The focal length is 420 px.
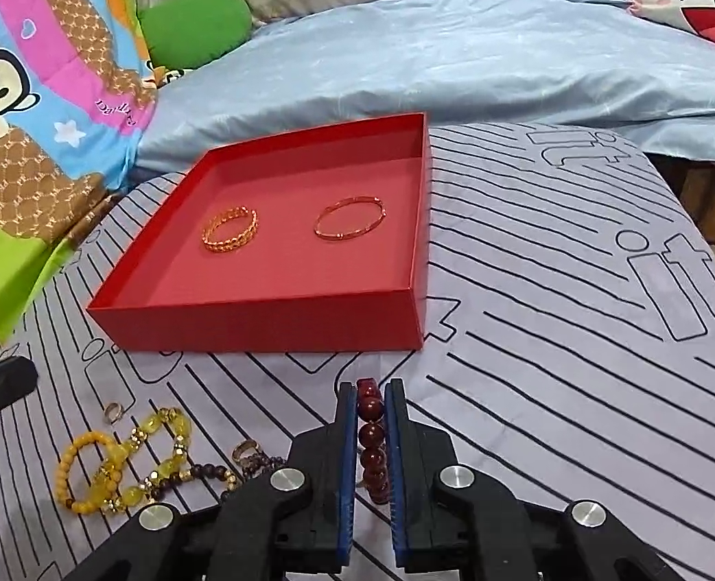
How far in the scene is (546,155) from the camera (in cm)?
36.6

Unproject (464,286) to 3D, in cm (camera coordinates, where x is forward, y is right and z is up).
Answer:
(27.0, 7.0, 0.3)

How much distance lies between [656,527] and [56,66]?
38.71 inches

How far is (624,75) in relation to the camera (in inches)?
16.95

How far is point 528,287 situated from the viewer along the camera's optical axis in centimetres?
25.5

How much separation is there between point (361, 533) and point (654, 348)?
187mm

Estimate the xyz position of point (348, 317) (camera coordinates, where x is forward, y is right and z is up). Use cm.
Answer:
(22.7, -0.5, -1.4)

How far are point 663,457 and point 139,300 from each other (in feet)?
1.25

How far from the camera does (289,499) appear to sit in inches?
2.74

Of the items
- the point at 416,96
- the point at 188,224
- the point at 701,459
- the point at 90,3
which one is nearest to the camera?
the point at 701,459

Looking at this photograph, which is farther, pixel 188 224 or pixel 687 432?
pixel 188 224

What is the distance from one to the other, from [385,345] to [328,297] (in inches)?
1.89

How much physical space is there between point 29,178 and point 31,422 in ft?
1.36

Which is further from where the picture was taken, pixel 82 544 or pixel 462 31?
pixel 462 31

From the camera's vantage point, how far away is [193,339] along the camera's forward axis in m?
0.27

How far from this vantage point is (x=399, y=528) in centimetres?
6.6

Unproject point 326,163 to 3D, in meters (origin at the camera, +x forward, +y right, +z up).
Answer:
(0.424, -0.033, 0.130)

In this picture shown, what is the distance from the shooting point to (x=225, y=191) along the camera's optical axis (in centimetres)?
45.0

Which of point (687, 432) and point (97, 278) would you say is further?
point (97, 278)

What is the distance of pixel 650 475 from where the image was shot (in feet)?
0.50

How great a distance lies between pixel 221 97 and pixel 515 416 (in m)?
0.68

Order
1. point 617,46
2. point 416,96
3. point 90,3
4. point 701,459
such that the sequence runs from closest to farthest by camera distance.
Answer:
point 701,459, point 416,96, point 617,46, point 90,3

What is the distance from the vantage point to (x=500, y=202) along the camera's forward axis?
1.071 ft
